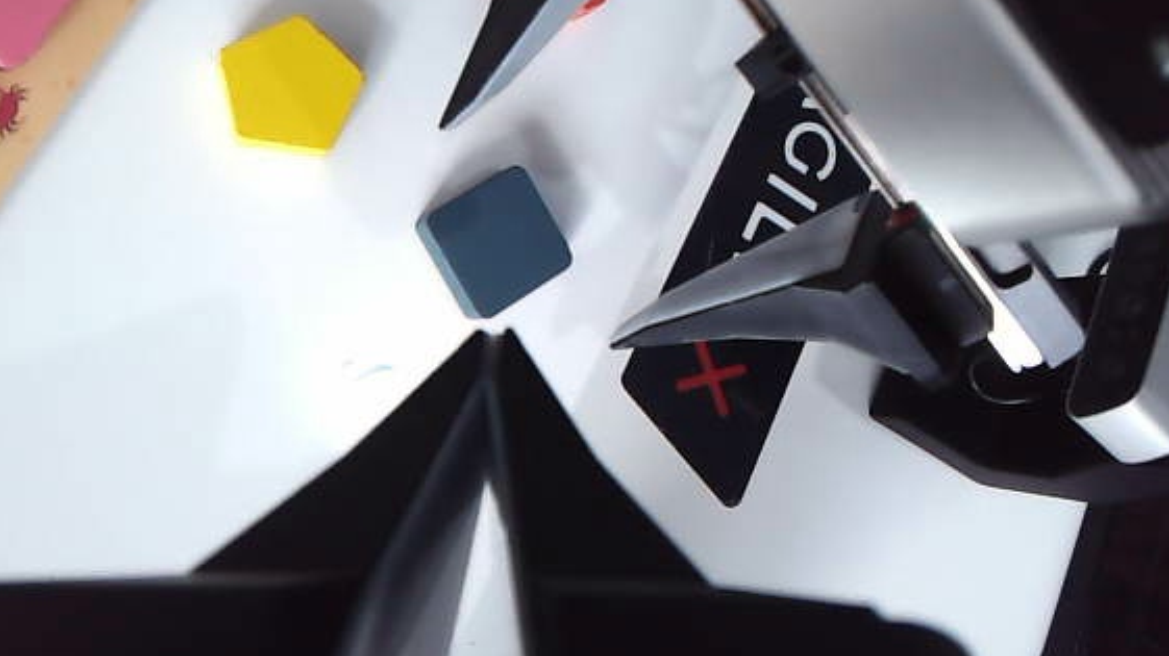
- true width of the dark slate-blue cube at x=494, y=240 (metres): 0.037
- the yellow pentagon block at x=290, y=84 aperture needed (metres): 0.037
